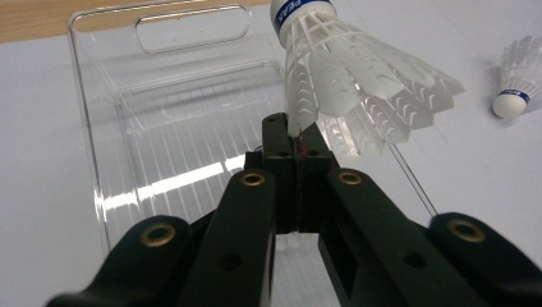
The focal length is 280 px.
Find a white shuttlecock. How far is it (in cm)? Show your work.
Pixel: (522, 56)
Endpoints: (513, 116), (529, 36)
Span in the image = √((529 − 513)² + (116 − 36)²) = 82 px
Physical span ≈ 8.2 cm
Depth = focal length × physical span / span in the image = 280 × 8.2 / 82 = 28.0 cm
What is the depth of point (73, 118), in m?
0.220
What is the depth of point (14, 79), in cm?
22.6
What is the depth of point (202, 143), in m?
0.228
